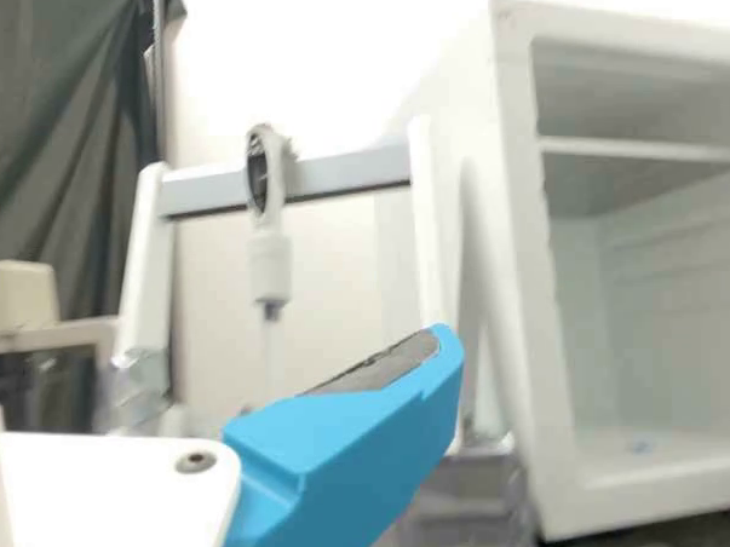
Operator: What's the distance to the spot at pixel column 312, row 335 from the camera position? Tell me briefly.
Robot: Around 1.28 metres.
Operator: the depth at the spot at pixel column 218, row 80? Tell me briefly.
Robot: Roughly 1.32 metres from the viewpoint.
Operator: Now find how far the spot at pixel column 218, row 80 is from the spot at pixel column 199, row 85. Tell me briefly.
Robot: About 0.06 metres.
Operator: depth from camera for the spot at pixel column 199, row 85
Tell me briefly.
Robot: About 1.34 metres from the camera.
Operator: Find the distance between the spot at pixel column 355, row 26 and the camera. Answer in a sentence.
Robot: That's 1.21 metres.
Operator: Check whether the distance from the camera to the spot at pixel column 64, row 186 exceeds 2 metres. (yes/no)
Robot: no
Operator: What depth would a depth sensor at the camera report for the spot at pixel column 334, row 124? Tell me briefly.
Robot: Roughly 1.21 metres from the viewpoint.
